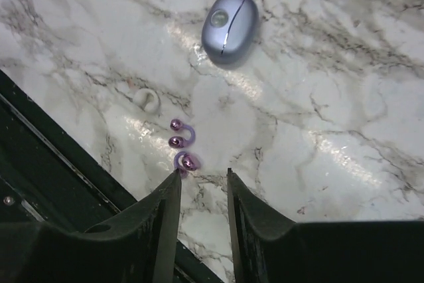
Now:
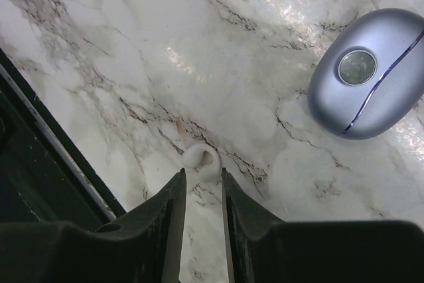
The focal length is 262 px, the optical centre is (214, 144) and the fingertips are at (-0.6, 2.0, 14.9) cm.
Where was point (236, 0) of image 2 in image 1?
[157, 2]
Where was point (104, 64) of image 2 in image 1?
[72, 51]
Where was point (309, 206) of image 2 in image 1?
[218, 116]
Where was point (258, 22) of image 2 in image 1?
[171, 12]
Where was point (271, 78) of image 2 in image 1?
[183, 42]
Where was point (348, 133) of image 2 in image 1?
[224, 55]
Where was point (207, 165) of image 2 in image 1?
[150, 102]
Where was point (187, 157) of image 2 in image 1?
[136, 99]
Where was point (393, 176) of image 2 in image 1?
[259, 85]
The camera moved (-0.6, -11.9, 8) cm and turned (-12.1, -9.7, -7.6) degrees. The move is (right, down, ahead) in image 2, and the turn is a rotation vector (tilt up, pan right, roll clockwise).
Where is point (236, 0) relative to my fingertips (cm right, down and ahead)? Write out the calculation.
Same point in image 1: (157, 2)
Lens distortion: small
Corrected for the turn = (157, 2) rotated by (12.1, 9.7, 7.6) degrees = (223, -81)
Disparity in y = -81 − 0 = -81 px
Pixels from centre = -81 − 144 = -225 px
Depth = (focal length × move down − pixels from centre × move ahead) / disparity = (262 × (-11.9) − (-225) × 8) / (-81) = (-3117.8 − (-1800)) / (-81) = -1317.8 / (-81) = 16.3 cm
Right of the camera = (x − centre x) × depth / focal length = (236 − 214) × 16.3 / 262 = 1.4 cm
Down from the camera = (y − centre y) × depth / focal length = (0 − 144) × 16.3 / 262 = -9.0 cm
From the fingertips = (right, down, depth) − fingertips = (1.4, -9.0, 16.3) − (-0.6, 2.0, 14.9) = (2.0, -11.0, 1.4) cm
Between the fingers? no
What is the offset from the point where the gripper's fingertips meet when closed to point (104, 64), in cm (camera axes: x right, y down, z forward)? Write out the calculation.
Same point in image 1: (72, 51)
Lens distortion: small
Corrected for the turn = (72, 51) rotated by (12.1, 9.7, 7.6) degrees = (130, -24)
Disparity in y = -24 − 64 = -88 px
Pixels from centre = -24 − 144 = -168 px
Depth = (focal length × move down − pixels from centre × move ahead) / disparity = (262 × (-11.9) − (-168) × 8) / (-88) = (-3117.8 − (-1344)) / (-88) = -1773.8 / (-88) = 20.2 cm
Right of the camera = (x − centre x) × depth / focal length = (104 − 214) × 20.2 / 262 = -8.5 cm
Down from the camera = (y − centre y) × depth / focal length = (64 − 144) × 20.2 / 262 = -6.2 cm
From the fingertips = (right, down, depth) − fingertips = (-8.5, -6.2, 20.2) − (-0.6, 2.0, 14.9) = (-7.9, -8.2, 5.3) cm
Between the fingers? no
